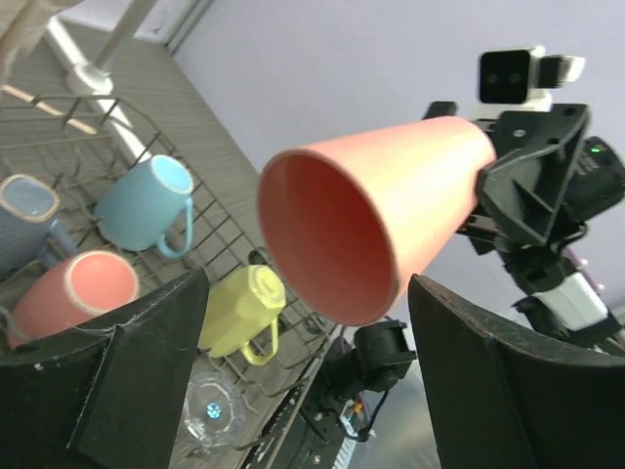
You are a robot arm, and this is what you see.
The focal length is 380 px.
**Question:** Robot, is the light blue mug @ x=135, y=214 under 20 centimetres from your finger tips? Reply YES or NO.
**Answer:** NO

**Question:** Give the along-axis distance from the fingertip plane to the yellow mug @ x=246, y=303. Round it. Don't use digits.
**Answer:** Thirteen centimetres

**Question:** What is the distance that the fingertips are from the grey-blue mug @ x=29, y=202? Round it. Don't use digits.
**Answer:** Twenty-nine centimetres

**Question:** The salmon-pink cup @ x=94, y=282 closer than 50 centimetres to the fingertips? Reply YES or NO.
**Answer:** YES

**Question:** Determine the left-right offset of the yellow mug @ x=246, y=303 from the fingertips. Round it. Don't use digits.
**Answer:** Left by seven centimetres

